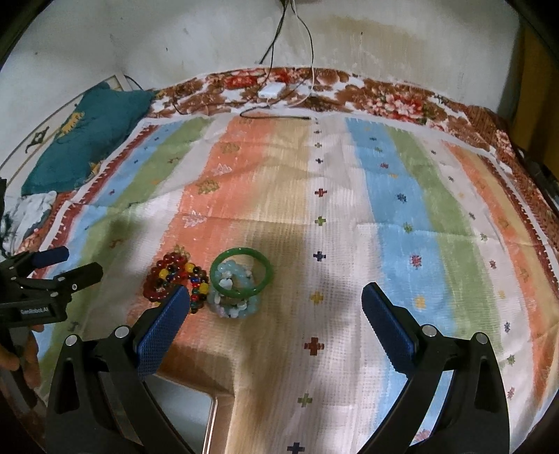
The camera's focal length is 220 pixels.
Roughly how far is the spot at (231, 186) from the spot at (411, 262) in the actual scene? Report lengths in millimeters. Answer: 304
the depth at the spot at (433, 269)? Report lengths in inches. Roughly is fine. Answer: 10
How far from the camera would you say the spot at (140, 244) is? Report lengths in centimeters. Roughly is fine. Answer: 29
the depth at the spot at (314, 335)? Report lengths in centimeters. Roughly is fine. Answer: 20
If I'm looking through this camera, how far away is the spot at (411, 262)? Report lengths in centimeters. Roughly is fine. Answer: 25
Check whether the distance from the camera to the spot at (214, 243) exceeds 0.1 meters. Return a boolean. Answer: True
